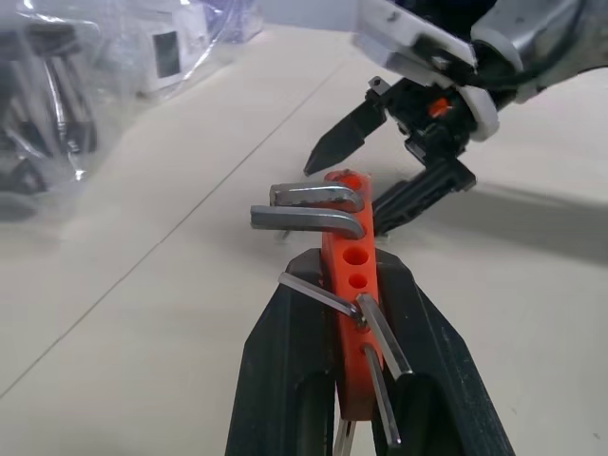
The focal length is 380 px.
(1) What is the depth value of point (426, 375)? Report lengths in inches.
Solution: 2 inches
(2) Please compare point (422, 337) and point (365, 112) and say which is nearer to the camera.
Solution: point (422, 337)
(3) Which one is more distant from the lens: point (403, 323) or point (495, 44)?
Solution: point (495, 44)
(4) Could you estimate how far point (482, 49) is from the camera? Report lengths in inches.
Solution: 7 inches
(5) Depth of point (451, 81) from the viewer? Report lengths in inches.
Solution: 7 inches
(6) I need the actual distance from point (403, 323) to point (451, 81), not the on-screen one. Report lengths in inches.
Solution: 6 inches
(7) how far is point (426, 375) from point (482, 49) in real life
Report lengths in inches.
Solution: 7 inches
